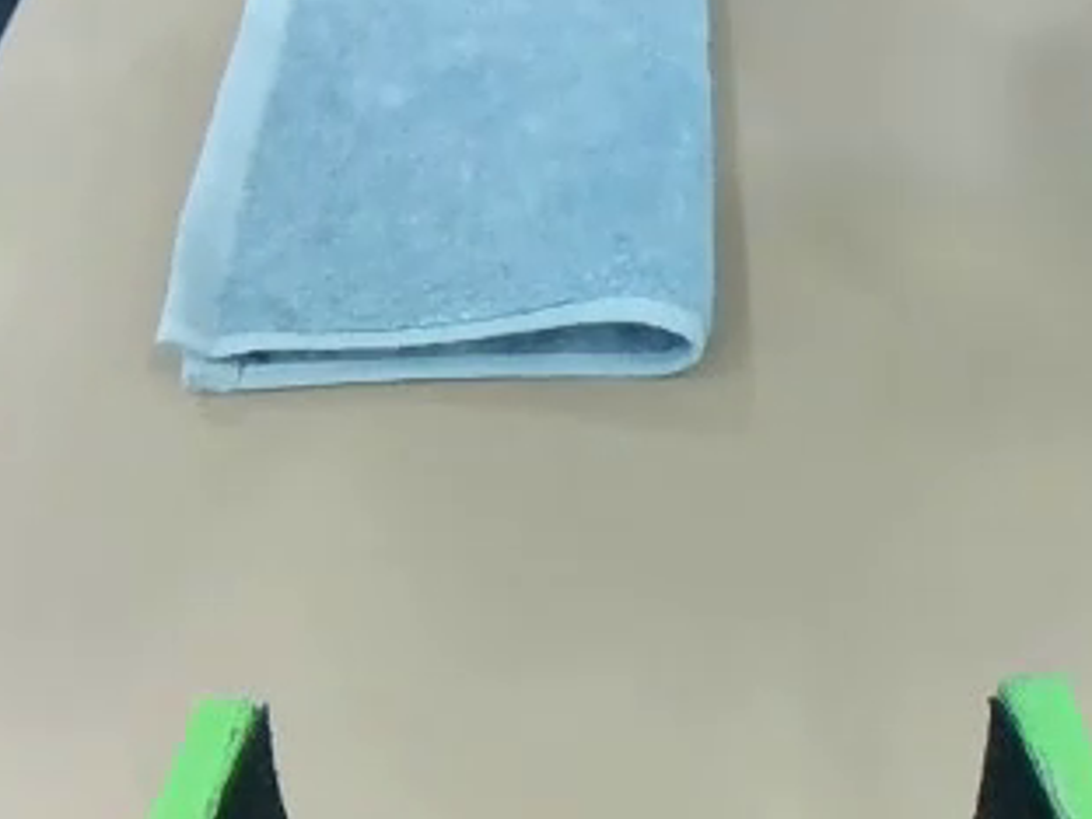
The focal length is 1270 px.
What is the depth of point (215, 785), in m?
0.11
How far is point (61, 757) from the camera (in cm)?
31.6
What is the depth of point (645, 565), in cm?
35.0
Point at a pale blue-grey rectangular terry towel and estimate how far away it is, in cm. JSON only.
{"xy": [449, 183], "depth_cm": 42.3}
